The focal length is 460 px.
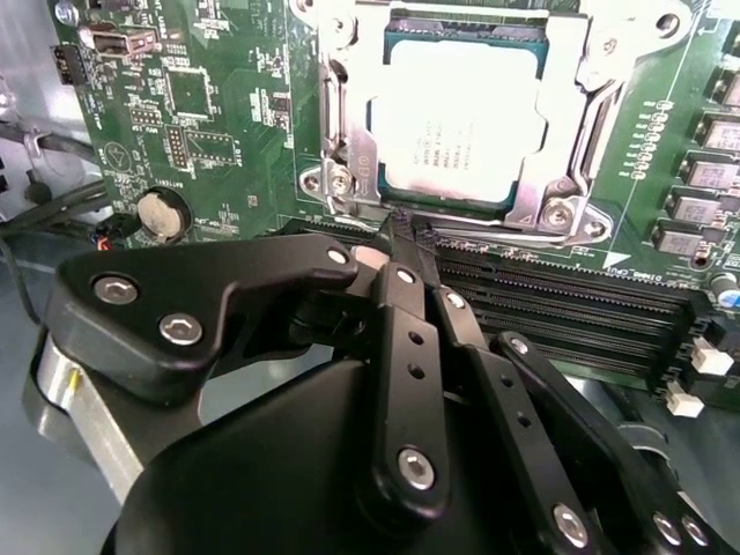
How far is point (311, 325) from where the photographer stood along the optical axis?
10.9 cm

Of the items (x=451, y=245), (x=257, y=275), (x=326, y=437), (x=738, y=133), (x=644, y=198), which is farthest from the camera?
(x=451, y=245)

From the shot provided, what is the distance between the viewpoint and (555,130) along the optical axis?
0.124m

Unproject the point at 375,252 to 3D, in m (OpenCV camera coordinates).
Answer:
(0.002, -0.006, 0.132)

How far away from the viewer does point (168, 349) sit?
0.219ft

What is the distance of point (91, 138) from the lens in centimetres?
18.1

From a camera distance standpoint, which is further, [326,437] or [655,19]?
[655,19]

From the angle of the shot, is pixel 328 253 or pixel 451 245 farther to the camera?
pixel 451 245

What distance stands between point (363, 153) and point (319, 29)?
37 mm

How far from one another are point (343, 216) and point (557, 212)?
0.231ft

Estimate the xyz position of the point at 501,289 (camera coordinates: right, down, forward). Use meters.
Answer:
(0.047, 0.005, 0.162)

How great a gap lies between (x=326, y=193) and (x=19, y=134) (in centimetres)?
15.7

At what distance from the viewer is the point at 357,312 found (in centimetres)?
11.2

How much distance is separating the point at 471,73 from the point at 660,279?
3.49 inches

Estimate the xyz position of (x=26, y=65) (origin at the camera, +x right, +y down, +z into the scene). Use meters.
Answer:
(-0.142, -0.087, 0.188)

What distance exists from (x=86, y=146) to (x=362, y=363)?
0.187 meters

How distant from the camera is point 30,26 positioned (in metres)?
0.178

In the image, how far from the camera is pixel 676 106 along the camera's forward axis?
118 millimetres

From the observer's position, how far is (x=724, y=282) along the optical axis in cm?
13.5

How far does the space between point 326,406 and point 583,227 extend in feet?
0.343

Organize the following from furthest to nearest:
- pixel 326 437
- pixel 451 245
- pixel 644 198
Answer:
1. pixel 451 245
2. pixel 644 198
3. pixel 326 437

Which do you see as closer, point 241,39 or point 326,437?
point 326,437

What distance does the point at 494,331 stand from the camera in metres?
0.172
